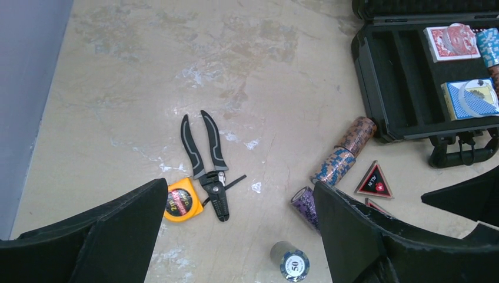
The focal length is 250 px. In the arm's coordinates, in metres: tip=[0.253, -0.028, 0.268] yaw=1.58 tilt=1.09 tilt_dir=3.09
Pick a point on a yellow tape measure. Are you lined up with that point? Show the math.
Yellow tape measure: pixel (184, 207)
Spot straight below the gripper: (226, 198)
Offset right in the image ≈ -0.061 m
Offset up in the image ≈ -0.014 m
Image right, in the arm's axes = (cos(yaw), sin(yaw)) = (cos(1.58), sin(1.58)) = (-0.009, 1.000)
Image up, in the arm's axes = (-sin(yaw), cos(yaw)) = (-1.000, -0.009)
Move = offset right × image right + offset up × image up = -0.061 × (-0.009, 1.000) + (-0.014) × (-1.000, -0.009) = (0.015, -0.061) m
Goal = tip + move = (0.253, -0.028) + (0.015, -0.061) = (0.268, -0.089) m
Length of the move = √(0.015² + (-0.061)²) = 0.063 m
Lined up (within 0.02 m)? 0.063 ≥ 0.02, so no
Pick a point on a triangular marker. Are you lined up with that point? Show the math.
Triangular marker: pixel (373, 186)
Spot straight below the gripper: (226, 198)
Offset right in the image ≈ 0.247 m
Offset up in the image ≈ 0.022 m
Image right, in the arm's axes = (cos(yaw), sin(yaw)) = (cos(1.58), sin(1.58)) = (-0.009, 1.000)
Image up, in the arm's axes = (-sin(yaw), cos(yaw)) = (-1.000, -0.009)
Move = offset right × image right + offset up × image up = 0.247 × (-0.009, 1.000) + 0.022 × (-1.000, -0.009) = (-0.024, 0.247) m
Goal = tip + move = (0.253, -0.028) + (-0.024, 0.247) = (0.229, 0.219) m
Length of the move = √((-0.024)² + 0.247²) = 0.248 m
Lined up (within 0.02 m)? 0.248 ≥ 0.02, so no
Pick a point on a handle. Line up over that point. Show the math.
Handle: pixel (213, 137)
Spot straight below the gripper: (226, 198)
Offset right in the image ≈ -0.023 m
Offset up in the image ≈ 0.094 m
Image right, in the arm's axes = (cos(yaw), sin(yaw)) = (cos(1.58), sin(1.58)) = (-0.009, 1.000)
Image up, in the arm's axes = (-sin(yaw), cos(yaw)) = (-1.000, -0.009)
Move = offset right × image right + offset up × image up = -0.023 × (-0.009, 1.000) + 0.094 × (-1.000, -0.009) = (-0.094, -0.024) m
Goal = tip + move = (0.253, -0.028) + (-0.094, -0.024) = (0.159, -0.052) m
Length of the move = √((-0.094)² + (-0.024)²) = 0.097 m
Lined up before moving (within 0.02 m)? 0.097 ≥ 0.02, so no
